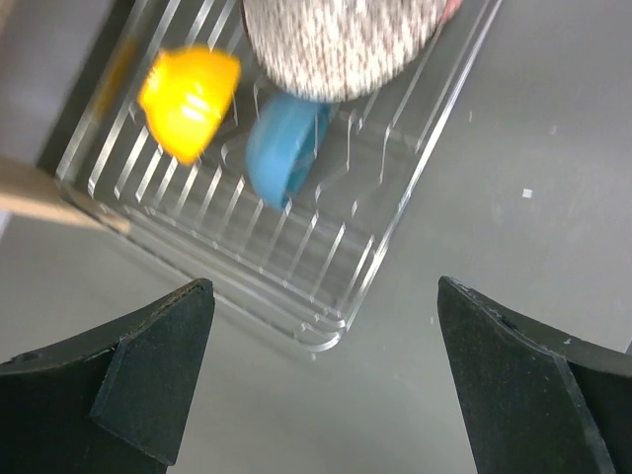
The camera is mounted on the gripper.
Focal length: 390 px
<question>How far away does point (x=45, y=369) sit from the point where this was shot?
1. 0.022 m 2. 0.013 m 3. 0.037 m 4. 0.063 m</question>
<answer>4</answer>
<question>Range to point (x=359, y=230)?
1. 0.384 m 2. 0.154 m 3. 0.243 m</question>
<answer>1</answer>
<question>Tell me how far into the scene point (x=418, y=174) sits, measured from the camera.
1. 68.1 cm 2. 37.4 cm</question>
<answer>2</answer>
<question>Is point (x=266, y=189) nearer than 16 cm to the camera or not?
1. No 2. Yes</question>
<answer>1</answer>
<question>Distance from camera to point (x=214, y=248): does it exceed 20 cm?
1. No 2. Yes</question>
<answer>2</answer>
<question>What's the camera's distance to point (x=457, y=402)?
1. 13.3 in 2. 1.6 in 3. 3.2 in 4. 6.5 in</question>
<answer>1</answer>
